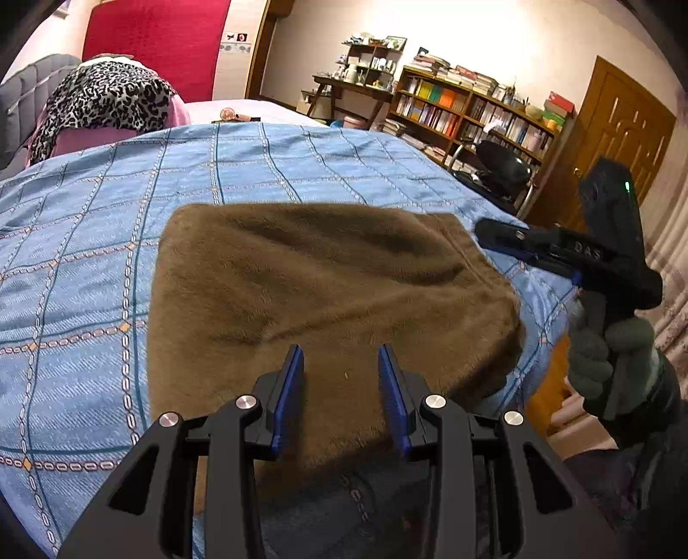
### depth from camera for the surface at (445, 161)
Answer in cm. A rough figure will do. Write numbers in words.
two hundred seven centimetres

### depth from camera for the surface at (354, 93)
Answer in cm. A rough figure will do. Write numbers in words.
two hundred eighty-three centimetres

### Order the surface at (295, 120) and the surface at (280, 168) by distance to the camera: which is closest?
the surface at (280, 168)

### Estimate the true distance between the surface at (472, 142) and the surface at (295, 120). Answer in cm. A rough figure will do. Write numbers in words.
one hundred twenty-seven centimetres

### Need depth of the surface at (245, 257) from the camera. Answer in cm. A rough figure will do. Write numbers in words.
seventeen centimetres

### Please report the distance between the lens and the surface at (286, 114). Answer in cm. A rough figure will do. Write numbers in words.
one hundred seventy-seven centimetres

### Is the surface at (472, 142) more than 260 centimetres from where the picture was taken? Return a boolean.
false

